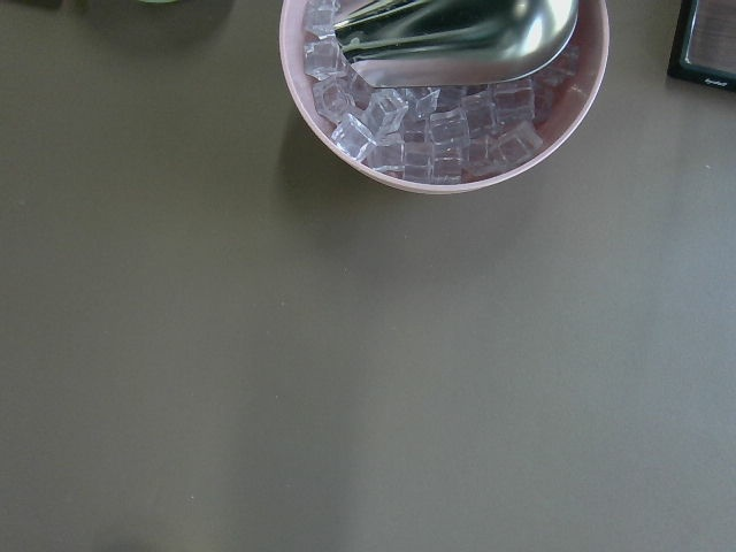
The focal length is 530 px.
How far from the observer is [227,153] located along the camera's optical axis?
41.6 cm

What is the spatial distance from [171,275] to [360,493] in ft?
0.708

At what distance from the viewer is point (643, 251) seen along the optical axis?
0.396m

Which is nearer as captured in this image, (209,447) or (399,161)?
(399,161)

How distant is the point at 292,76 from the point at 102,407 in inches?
10.98

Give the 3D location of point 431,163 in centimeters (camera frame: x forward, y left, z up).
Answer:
(35.7, -4.2, 7.4)

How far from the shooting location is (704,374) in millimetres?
385

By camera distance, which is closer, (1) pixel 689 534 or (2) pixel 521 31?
(2) pixel 521 31

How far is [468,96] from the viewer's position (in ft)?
1.164

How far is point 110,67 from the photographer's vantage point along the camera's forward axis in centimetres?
42.7

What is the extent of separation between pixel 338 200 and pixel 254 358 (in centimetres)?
13.5

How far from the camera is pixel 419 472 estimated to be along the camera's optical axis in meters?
0.386

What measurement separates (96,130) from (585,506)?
1.534 feet

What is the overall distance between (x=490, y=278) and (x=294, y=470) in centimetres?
20.2

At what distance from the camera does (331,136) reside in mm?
350

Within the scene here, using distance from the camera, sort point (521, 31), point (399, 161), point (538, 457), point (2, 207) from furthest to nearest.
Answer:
point (2, 207)
point (538, 457)
point (399, 161)
point (521, 31)

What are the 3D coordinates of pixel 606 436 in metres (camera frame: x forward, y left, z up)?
(0.383, -0.171, -0.117)

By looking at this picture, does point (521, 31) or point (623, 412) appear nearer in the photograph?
point (521, 31)

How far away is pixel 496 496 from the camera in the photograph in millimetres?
382

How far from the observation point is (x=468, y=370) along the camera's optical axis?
0.392 meters

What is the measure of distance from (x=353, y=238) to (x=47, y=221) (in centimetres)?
24.1

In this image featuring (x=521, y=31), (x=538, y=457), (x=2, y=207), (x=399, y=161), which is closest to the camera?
(x=521, y=31)

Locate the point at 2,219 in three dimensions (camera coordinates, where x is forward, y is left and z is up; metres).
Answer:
(0.417, 0.289, 0.044)
